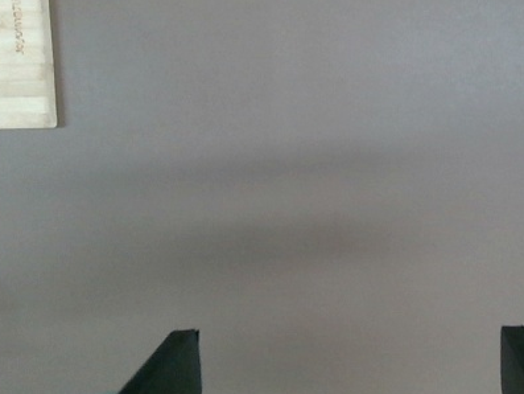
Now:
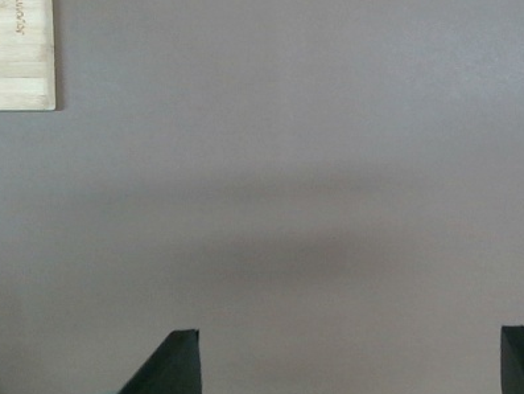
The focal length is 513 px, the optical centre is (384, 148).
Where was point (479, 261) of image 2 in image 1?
[477, 268]
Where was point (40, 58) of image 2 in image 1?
[40, 77]
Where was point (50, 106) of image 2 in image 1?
[52, 124]
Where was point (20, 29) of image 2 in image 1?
[19, 49]
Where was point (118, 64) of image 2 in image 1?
[117, 80]
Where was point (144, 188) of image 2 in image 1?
[146, 202]
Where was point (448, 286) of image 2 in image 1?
[446, 293]
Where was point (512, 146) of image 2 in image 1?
[508, 155]
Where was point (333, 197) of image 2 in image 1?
[331, 209]
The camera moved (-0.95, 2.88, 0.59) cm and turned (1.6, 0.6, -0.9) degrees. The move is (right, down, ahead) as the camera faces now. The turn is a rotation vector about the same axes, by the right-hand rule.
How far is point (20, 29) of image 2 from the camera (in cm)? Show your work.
Same point in image 1: (19, 49)
Lens distortion: too large to triangulate
Depth ≈ 55.9 cm
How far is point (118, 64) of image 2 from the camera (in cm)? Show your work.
Same point in image 1: (117, 80)
Lens distortion: small
With the camera's turn undone = (117, 80) rotated by (-1.6, -0.6, 0.9) degrees = (112, 90)
Parallax in y = 90 - 64 = 26 px
Pixels from centre = 90 - 148 = -58 px
Depth = (focal length · move down - pixels from centre · move ahead) / parallax = (513 · 2.88 - (-58) · 0.59) / 26 = (1477.44 - (-34.22)) / 26 = 1511.66 / 26 = 58.1 cm
